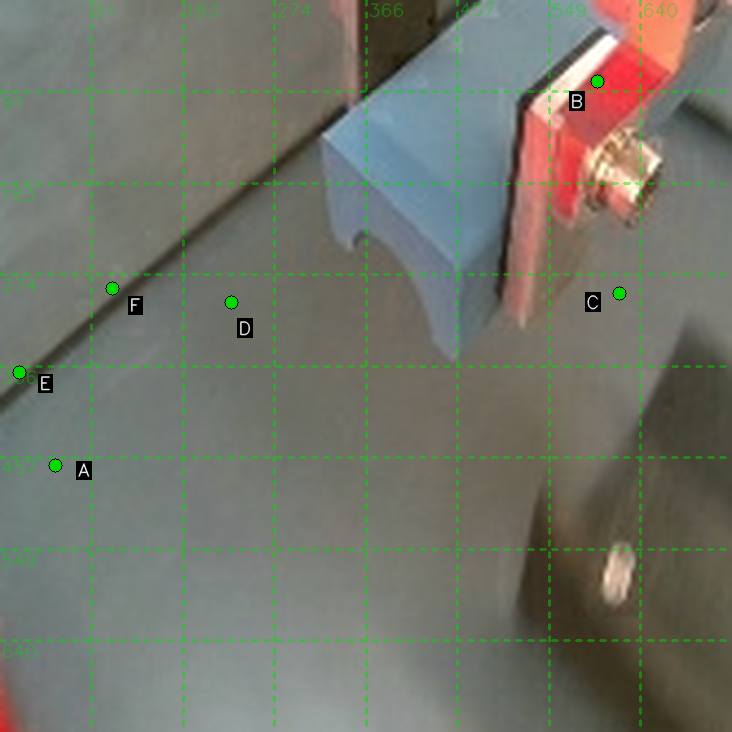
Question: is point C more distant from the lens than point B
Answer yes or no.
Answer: yes

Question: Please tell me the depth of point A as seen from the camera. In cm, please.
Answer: 30.7 centimeters

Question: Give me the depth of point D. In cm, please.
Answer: 33.6 centimeters

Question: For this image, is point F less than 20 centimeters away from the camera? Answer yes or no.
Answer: no

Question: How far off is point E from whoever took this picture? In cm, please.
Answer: 31.9 centimeters

